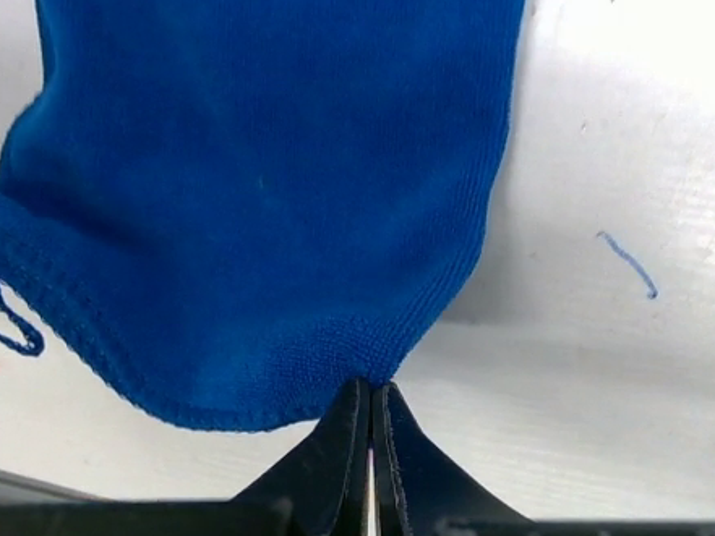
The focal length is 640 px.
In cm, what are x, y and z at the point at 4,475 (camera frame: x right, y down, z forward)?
(-16.0, 9.4, 28.4)

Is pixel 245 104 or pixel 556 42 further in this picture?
pixel 245 104

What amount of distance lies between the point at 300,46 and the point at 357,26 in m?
0.016

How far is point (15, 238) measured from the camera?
0.167 m

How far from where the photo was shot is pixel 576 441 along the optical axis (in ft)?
0.631

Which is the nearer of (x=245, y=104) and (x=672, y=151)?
(x=672, y=151)

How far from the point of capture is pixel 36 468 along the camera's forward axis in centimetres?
27.5

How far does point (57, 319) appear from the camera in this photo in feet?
0.557

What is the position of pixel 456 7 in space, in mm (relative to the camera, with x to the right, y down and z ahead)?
(25, -64, 162)

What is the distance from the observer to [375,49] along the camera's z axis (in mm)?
170

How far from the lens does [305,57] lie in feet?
0.575

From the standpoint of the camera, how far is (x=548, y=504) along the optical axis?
0.664 ft

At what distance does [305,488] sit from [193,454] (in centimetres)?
17.6

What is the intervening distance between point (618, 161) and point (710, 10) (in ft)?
0.126

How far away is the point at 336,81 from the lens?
0.175 metres

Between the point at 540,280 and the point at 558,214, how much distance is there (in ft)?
0.065

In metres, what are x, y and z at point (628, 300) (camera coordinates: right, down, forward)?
(0.075, 0.009, 0.175)

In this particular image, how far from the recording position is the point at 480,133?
0.170 metres

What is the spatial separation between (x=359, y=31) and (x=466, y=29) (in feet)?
0.090

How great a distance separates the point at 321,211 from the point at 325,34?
47 millimetres
